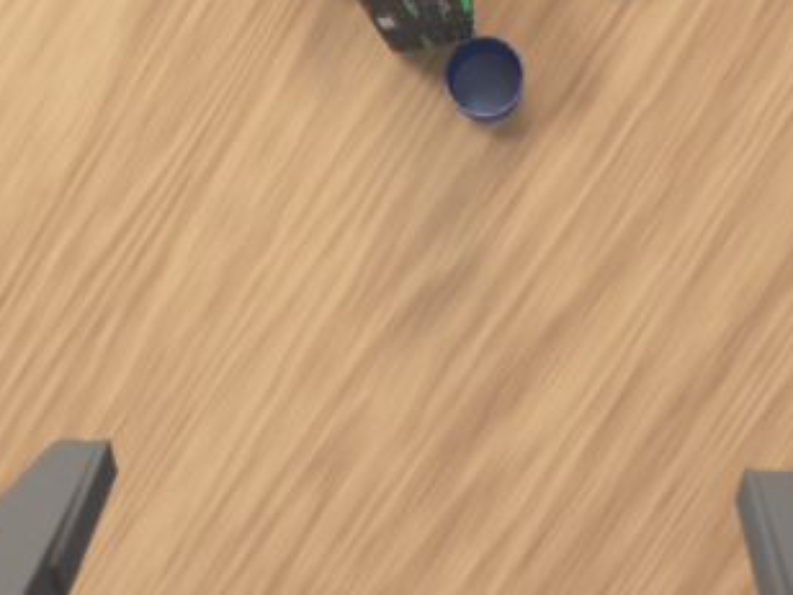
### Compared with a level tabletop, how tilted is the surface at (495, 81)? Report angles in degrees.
0 deg

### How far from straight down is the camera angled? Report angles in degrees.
8 deg

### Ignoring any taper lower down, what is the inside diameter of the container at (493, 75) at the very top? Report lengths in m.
0.04 m

